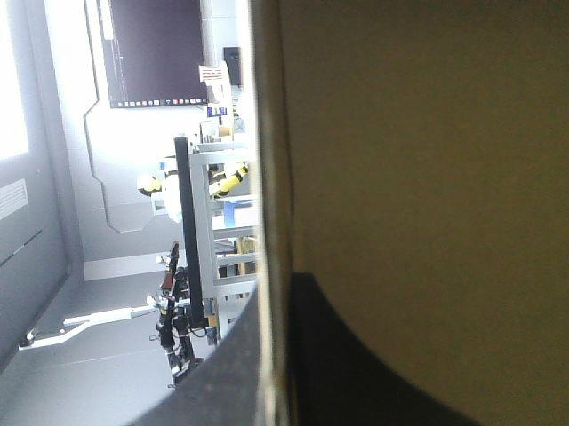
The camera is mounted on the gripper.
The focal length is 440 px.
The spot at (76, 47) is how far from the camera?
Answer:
4.75 m
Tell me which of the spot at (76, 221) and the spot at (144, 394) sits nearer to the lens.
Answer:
the spot at (144, 394)
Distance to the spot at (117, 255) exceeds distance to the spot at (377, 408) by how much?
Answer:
5.43 m
